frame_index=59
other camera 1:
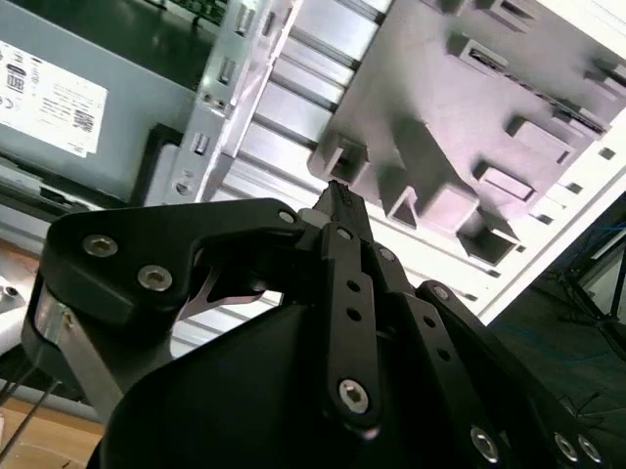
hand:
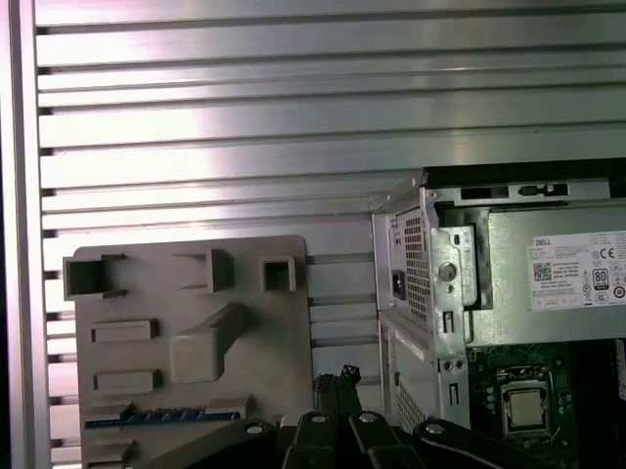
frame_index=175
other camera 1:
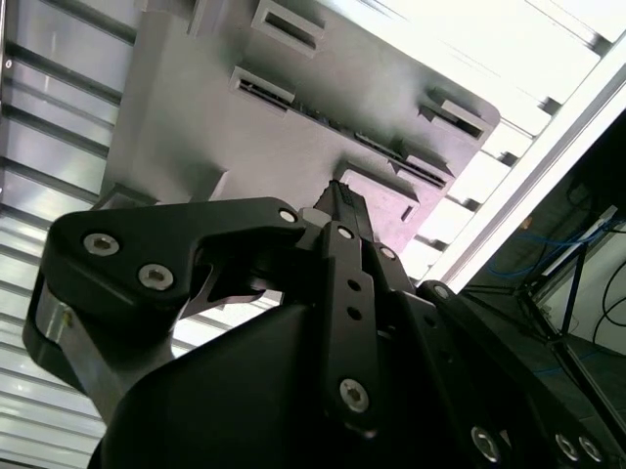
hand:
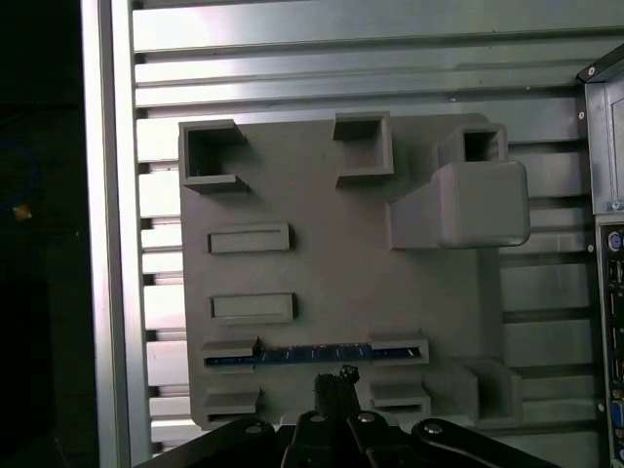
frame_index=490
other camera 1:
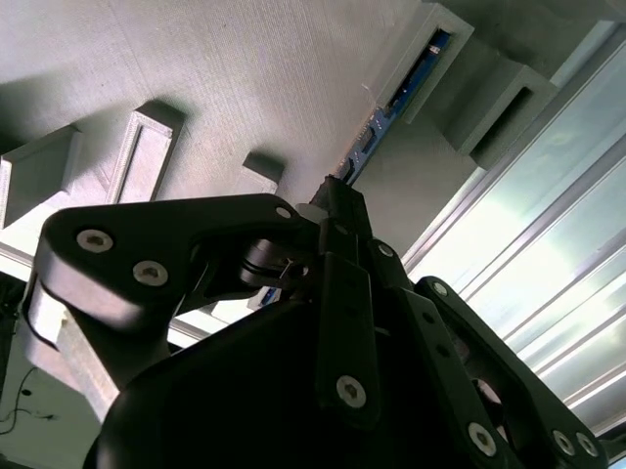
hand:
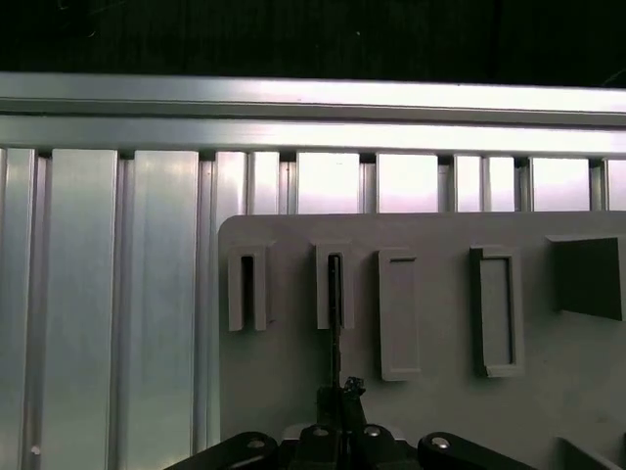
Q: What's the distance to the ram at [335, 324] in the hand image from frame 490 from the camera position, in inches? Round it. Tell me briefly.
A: The depth is 7 in.
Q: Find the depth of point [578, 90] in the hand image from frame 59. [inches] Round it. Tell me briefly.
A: It's 15 in away.
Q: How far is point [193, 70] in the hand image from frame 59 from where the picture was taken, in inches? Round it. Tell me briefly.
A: Close to 15 in.
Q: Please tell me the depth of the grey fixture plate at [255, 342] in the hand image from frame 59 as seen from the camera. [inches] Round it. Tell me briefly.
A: Around 14 in.
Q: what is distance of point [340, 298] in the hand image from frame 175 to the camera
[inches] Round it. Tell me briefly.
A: It's roughly 10 in from the lens.
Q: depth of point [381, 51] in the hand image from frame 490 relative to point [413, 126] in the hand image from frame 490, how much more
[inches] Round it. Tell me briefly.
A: It's 32 in farther away.
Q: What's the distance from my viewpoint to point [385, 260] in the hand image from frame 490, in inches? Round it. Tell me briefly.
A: It's roughly 7 in from the lens.
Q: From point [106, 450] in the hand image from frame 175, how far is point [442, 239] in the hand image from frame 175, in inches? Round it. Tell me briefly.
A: roughly 11 in
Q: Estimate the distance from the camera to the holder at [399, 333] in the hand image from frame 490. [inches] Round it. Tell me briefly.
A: I'd estimate 7 in.
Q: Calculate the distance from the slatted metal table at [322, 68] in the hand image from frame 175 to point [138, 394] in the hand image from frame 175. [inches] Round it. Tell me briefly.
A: Somewhere around 10 in.
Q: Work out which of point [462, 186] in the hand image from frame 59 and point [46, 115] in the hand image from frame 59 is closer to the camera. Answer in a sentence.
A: The nearer one is point [462, 186] in the hand image from frame 59.
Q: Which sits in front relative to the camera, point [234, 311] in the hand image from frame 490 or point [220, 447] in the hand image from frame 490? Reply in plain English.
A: Point [220, 447] in the hand image from frame 490, by the look of it.
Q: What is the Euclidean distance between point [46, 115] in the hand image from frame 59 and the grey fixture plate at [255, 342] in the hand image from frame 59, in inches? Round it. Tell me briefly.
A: The distance is about 12 in.
